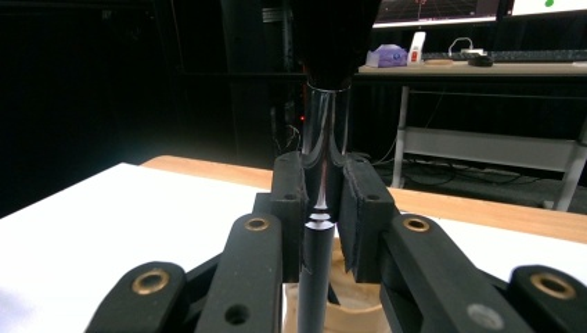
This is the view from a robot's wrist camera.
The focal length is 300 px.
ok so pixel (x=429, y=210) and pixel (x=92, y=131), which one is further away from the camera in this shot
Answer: Pixel (x=92, y=131).
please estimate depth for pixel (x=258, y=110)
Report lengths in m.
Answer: 1.62 m.
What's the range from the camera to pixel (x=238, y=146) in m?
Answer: 1.58 m.
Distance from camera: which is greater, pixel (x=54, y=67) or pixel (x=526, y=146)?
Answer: Pixel (x=526, y=146).
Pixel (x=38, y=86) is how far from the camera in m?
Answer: 1.04 m.
